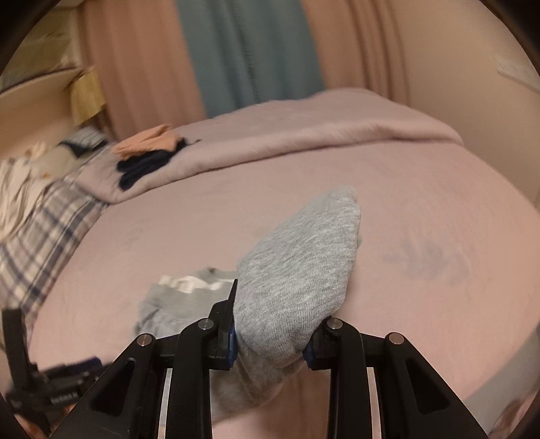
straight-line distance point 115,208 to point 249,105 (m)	1.023
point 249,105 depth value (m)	1.194
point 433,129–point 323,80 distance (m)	0.898
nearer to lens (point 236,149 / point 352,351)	point 352,351
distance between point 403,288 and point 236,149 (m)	0.620
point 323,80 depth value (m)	1.107
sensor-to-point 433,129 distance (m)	0.531
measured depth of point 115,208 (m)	0.730
